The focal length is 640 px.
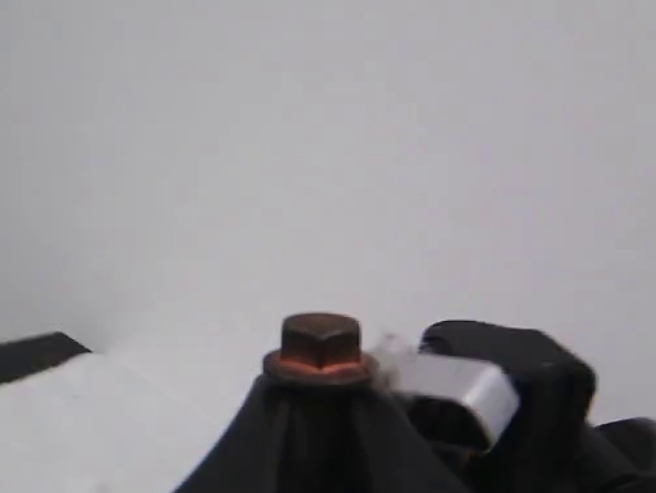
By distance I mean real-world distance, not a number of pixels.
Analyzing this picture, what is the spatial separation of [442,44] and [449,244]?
0.594 feet

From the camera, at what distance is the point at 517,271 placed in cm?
60.0

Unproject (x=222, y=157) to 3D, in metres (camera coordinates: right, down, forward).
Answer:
(-0.109, -0.093, 0.662)

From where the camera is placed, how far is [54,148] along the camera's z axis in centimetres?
71.8

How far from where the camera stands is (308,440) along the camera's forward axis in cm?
10.4

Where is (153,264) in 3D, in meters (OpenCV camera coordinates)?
(-0.195, 0.020, 0.713)

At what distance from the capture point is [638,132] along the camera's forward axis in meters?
0.54

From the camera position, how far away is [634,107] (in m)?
0.54

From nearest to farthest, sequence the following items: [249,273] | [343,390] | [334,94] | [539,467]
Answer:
1. [343,390]
2. [539,467]
3. [334,94]
4. [249,273]

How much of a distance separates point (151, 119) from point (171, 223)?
0.370 feet

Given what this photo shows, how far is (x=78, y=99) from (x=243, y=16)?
213mm

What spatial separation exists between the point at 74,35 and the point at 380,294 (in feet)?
1.39

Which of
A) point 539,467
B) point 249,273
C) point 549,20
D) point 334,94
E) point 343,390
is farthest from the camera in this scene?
point 249,273

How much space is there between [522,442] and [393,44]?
42.1 centimetres

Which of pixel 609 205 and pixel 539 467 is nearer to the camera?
pixel 539 467

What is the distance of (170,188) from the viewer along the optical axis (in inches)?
27.04

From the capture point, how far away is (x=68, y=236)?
0.74 m

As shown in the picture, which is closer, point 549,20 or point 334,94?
point 549,20

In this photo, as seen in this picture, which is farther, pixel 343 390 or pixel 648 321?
pixel 648 321

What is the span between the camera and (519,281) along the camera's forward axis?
60.1cm

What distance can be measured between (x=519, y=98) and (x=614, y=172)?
0.331 ft

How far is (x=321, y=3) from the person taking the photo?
598 millimetres

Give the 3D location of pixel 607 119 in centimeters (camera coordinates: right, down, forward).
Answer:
(23.2, -10.6, 54.9)
